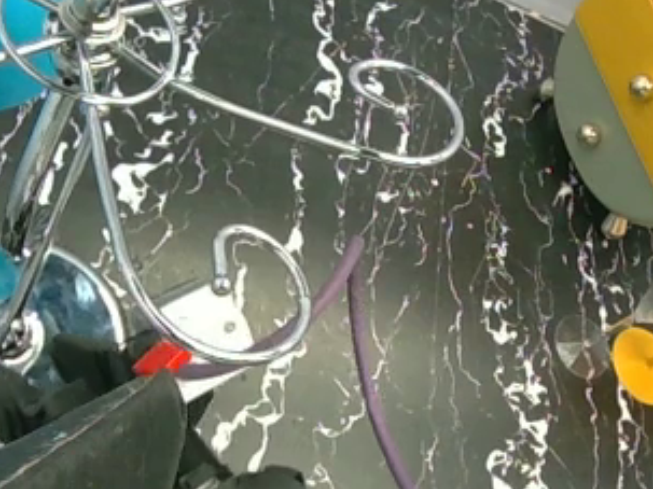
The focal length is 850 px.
Comparing how far the point at (177, 205) and the point at (421, 46) are from the camera, the farther is the point at (421, 46).
The point at (151, 384) is at a depth of 0.144 metres.
Measured from the camera, the point at (257, 65) is 0.719 metres away.
